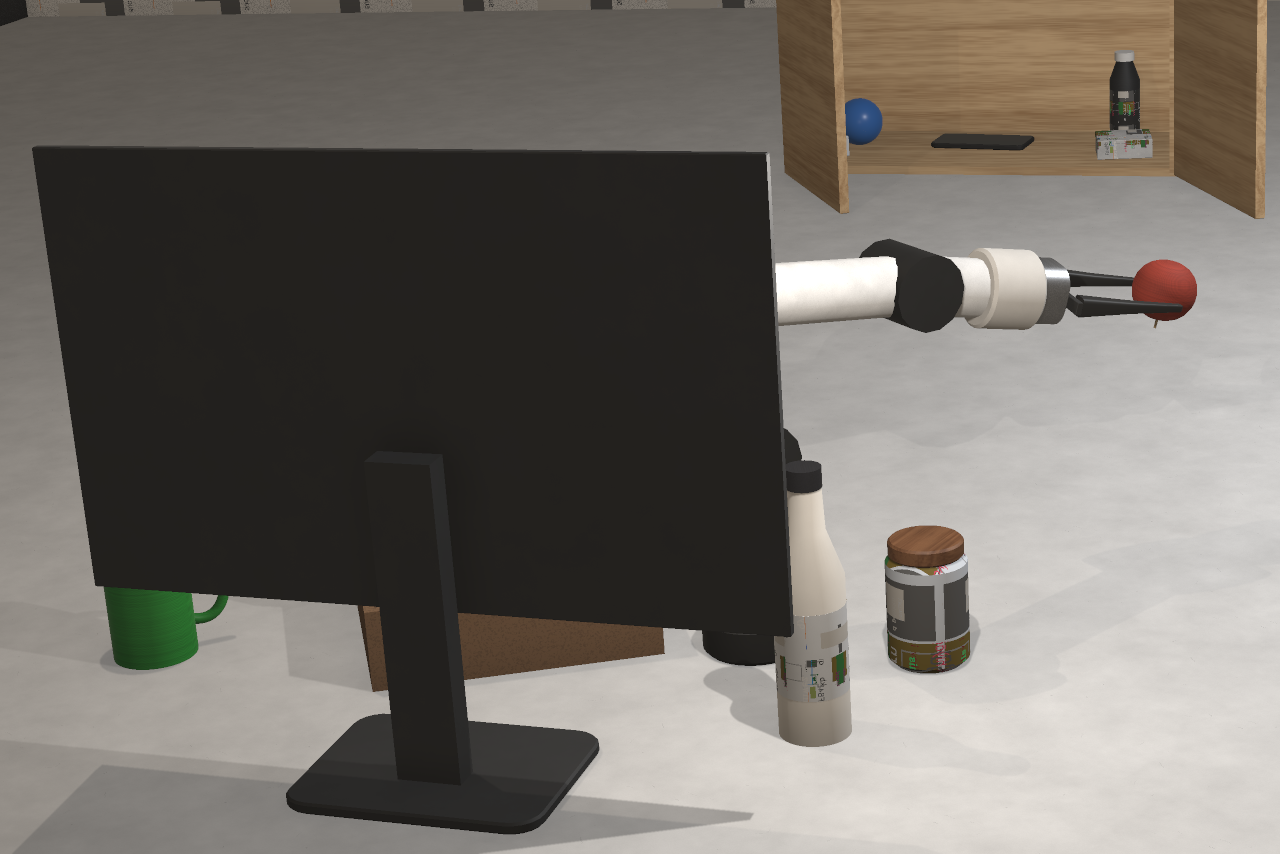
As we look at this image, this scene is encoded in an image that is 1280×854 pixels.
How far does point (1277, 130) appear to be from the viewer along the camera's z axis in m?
4.069

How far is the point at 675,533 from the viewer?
75.83 inches

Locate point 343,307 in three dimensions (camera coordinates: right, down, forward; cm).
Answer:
(-22.6, -9.1, 195.6)

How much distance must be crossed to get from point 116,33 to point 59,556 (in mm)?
3354

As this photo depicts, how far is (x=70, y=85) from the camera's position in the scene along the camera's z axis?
16.956 feet

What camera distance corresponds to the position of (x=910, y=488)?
8.639 ft

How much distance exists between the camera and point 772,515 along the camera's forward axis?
1.895 m

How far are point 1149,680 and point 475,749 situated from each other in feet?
1.866

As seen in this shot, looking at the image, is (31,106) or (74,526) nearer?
(74,526)

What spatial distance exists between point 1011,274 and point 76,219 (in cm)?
82.9

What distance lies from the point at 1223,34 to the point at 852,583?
150.0 cm

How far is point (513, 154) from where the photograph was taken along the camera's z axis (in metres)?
1.869

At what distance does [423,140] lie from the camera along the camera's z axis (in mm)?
4432

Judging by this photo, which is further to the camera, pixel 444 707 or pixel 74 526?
pixel 74 526

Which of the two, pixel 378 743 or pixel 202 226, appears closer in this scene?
pixel 202 226

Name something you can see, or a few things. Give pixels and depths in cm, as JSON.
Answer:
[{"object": "bottle", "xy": [817, 623], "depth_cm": 204.3}, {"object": "jar", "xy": [927, 599], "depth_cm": 217.0}]

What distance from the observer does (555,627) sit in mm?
2250

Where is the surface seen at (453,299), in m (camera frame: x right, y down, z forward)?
(-0.140, -0.096, 1.923)
